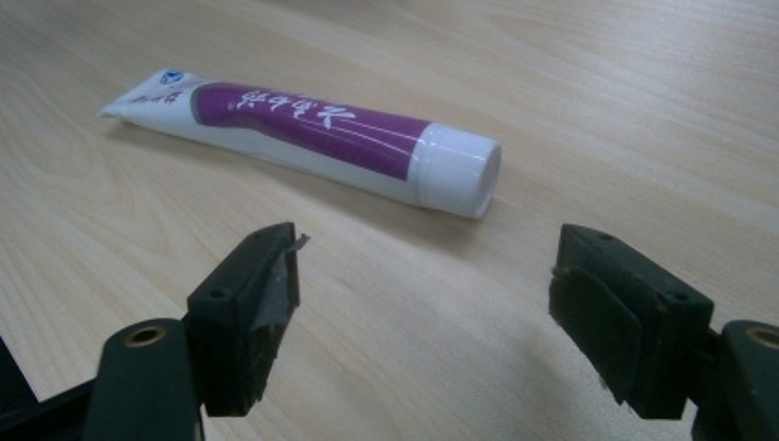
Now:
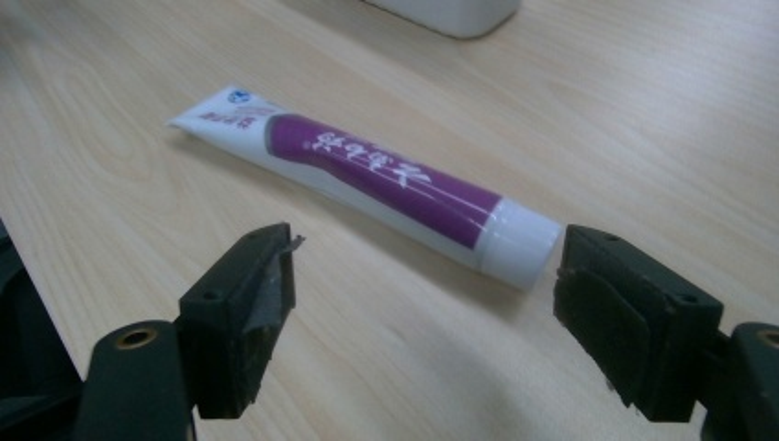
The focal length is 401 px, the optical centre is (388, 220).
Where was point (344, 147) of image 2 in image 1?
[268, 101]
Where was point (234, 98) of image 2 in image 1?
[166, 79]
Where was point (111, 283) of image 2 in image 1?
[53, 279]
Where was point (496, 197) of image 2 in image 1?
[425, 123]
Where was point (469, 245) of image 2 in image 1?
[401, 176]
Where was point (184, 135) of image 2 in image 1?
[121, 124]
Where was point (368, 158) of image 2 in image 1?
[292, 107]
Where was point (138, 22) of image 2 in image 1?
[73, 26]
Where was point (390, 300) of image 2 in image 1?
[336, 252]
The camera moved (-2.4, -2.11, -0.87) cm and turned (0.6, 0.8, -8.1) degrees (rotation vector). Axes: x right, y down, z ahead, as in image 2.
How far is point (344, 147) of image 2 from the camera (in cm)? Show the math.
Match in image 1: (268, 101)
Lens distortion: small
Without the rotation = (268, 101) rotated by (-0.6, -0.8, 8.1) degrees = (280, 89)
Parallax in x = 280 − 344 = -64 px
Pixels from centre = 280 − 388 = -108 px
Depth = (focal length × move right − pixels from centre × move ahead) / parallax = (401 × (-2.4) − (-108) × (-0.87)) / (-64) = (-962.4 − 93.96) / (-64) = -1056.36 / (-64) = 16.5 cm
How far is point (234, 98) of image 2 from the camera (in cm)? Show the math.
Match in image 1: (166, 79)
Lens distortion: small
Without the rotation = (166, 79) rotated by (-0.6, -0.8, 8.1) degrees = (182, 52)
Parallax in x = 182 − 234 = -52 px
Pixels from centre = 182 − 388 = -206 px
Depth = (focal length × move right − pixels from centre × move ahead) / parallax = (401 × (-2.4) − (-206) × (-0.87)) / (-52) = (-962.4 − 179.22) / (-52) = -1141.62 / (-52) = 22.0 cm
